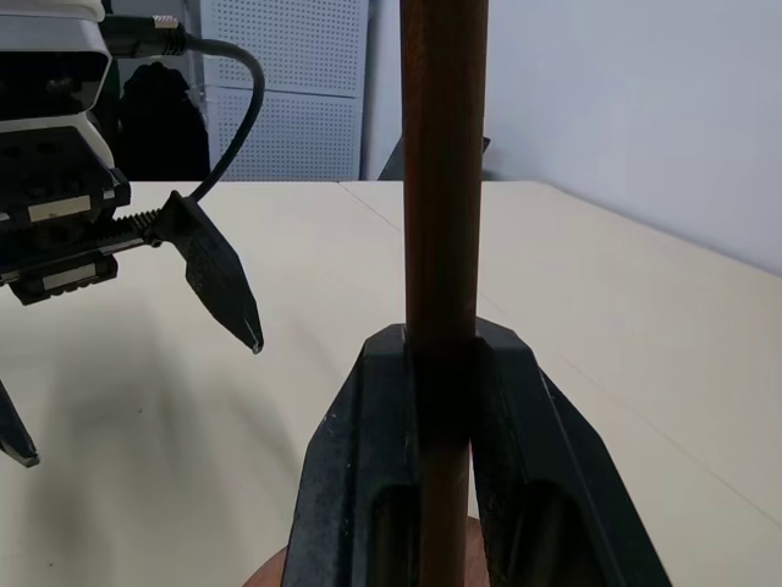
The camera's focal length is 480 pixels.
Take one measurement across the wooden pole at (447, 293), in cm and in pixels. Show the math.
Physical size ≈ 1.1 cm
Opposite edges: (407, 293), (475, 293)
Size in the image = 475 − 407 = 68 px
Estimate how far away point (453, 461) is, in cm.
8.9
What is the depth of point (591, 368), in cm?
32.6
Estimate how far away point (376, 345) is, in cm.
8.2
